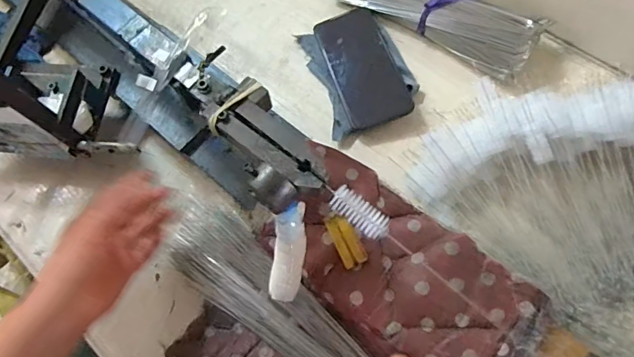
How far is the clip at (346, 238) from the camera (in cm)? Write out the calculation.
Endpoints: (331, 213), (358, 267)
True size ~ 5.6 cm
Apparent size = sqrt((358 - 331)**2 + (267 - 213)**2) = 60 px
Focal length ~ 440 px
Depth = focal length * true size / apparent size = 440 * 5.6 / 60 = 41.1 cm
